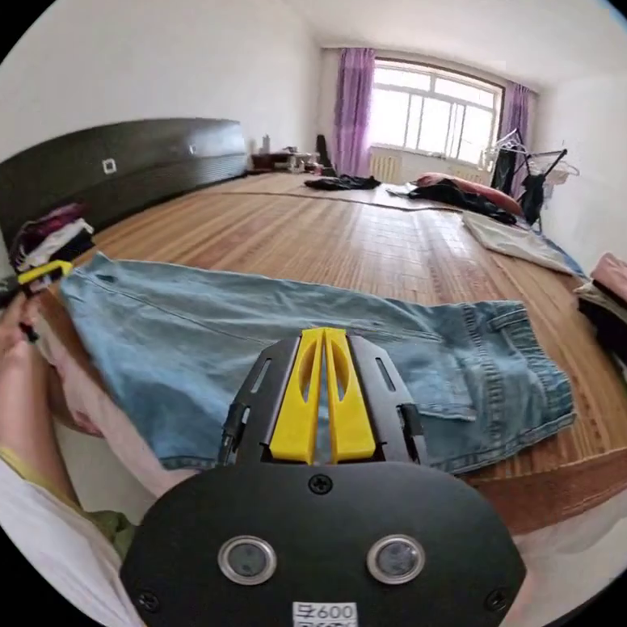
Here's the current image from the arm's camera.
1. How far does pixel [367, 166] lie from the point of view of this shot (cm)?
roughly 444.8 cm
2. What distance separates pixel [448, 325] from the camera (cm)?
roughly 42.8 cm
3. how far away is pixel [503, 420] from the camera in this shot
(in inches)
roughly 9.0 in
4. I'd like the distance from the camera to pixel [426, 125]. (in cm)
roughly 365.4 cm
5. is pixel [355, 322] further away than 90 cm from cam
no
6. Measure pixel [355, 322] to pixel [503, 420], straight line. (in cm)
roughly 30.9 cm
